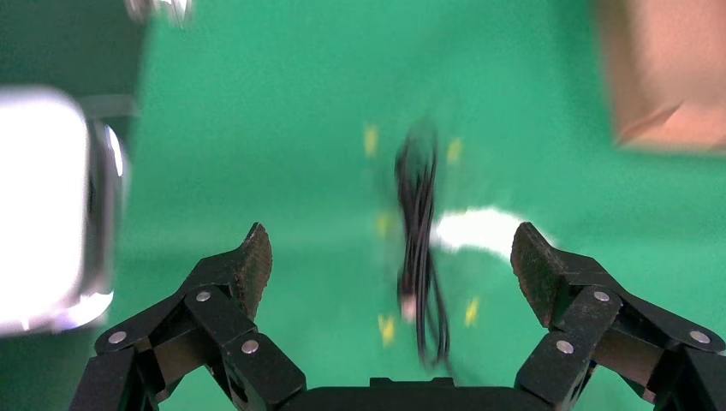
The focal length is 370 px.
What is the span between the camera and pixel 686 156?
344mm

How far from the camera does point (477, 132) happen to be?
33.0cm

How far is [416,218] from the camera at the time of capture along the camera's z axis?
30.8 centimetres

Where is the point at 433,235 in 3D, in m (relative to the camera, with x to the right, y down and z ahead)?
(0.056, 0.021, 0.306)

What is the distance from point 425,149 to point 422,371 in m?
0.18

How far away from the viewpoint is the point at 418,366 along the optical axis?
0.925 ft

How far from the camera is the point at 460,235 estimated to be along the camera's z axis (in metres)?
0.31

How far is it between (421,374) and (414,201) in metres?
0.14

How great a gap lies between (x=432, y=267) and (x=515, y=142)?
0.446 feet

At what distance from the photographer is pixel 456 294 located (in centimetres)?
29.6

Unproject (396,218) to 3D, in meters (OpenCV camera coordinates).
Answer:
(0.026, 0.007, 0.307)

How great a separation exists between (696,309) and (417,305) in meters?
0.23

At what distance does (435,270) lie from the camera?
299 mm

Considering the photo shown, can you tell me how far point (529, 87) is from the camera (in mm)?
345

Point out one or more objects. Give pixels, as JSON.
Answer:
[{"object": "box", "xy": [663, 77]}, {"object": "mouse cable", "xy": [420, 247]}]
